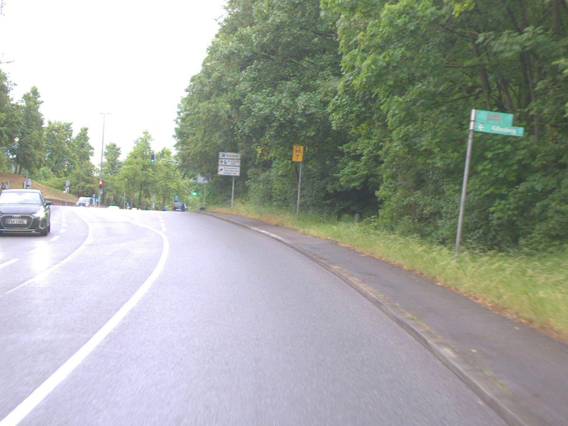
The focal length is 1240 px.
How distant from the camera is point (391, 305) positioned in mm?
15930

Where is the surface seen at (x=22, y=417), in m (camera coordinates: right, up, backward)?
(-1.73, -1.34, -8.26)

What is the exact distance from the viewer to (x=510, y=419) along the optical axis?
8314 mm

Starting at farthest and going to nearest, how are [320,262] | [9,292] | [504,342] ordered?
[320,262]
[9,292]
[504,342]

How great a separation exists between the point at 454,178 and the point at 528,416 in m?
21.4

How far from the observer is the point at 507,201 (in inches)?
989

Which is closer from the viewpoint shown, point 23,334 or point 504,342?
point 504,342

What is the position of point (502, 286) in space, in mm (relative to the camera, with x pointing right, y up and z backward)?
(2736, -912, -15472)

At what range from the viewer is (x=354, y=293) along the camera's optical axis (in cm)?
1880

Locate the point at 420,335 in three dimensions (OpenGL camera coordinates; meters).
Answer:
(1.42, -1.28, -12.97)

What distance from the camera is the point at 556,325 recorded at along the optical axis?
1300cm

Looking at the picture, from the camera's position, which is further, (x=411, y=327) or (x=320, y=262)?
(x=320, y=262)

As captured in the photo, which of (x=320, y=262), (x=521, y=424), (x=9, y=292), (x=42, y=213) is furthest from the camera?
(x=42, y=213)

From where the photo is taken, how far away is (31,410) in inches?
341

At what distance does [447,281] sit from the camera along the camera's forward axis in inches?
774

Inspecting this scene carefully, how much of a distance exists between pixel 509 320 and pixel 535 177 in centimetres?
1175

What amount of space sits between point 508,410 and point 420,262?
564 inches

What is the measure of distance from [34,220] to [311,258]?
544 inches

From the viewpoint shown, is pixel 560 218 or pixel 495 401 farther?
pixel 560 218

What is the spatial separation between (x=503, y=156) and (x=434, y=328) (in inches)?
491

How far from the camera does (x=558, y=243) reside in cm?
2406

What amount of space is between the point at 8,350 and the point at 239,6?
64.7 meters

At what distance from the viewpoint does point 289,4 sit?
4950cm
